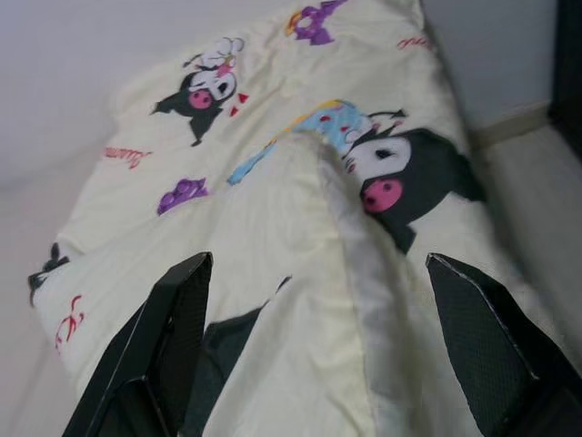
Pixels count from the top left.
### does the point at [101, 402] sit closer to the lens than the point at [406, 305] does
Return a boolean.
True

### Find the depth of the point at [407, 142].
About 38.5 centimetres from the camera.

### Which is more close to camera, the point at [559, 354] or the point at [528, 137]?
the point at [559, 354]

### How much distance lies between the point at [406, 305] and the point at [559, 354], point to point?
Straight line: 17.3 centimetres.

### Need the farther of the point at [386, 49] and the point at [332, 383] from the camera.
The point at [386, 49] is more distant.

